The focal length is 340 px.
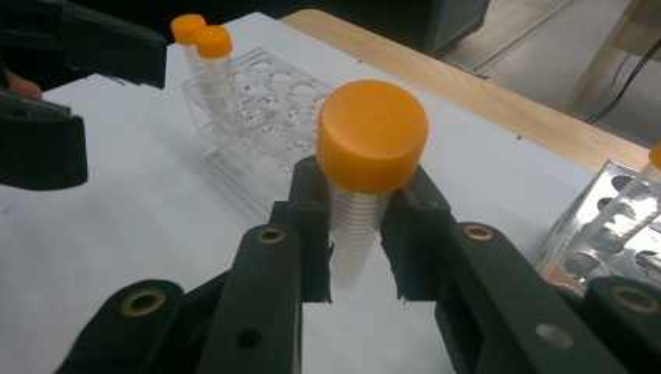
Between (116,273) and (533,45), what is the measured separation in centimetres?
228.3

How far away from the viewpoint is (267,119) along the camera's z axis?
22.9 centimetres

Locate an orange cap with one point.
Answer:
[362, 179]

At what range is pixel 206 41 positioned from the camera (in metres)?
0.194

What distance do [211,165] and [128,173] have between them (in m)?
0.070

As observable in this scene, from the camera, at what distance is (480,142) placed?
1.035 ft

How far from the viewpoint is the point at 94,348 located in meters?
0.045

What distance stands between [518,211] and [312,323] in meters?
0.180

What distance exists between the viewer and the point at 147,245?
24.3 cm

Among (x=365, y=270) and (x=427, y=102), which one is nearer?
(x=365, y=270)

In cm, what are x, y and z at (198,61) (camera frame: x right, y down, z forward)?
(-8.6, -8.3, 22.2)

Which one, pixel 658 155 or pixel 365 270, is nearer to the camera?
pixel 658 155

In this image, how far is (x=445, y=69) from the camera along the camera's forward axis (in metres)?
0.438

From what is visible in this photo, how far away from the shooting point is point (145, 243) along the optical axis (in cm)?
24.4

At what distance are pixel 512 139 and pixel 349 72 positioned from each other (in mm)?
188

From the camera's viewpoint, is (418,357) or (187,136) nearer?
(418,357)

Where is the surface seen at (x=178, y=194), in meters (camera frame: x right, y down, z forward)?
(-0.123, 0.005, 0.274)

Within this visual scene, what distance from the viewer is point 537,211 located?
10.40 inches
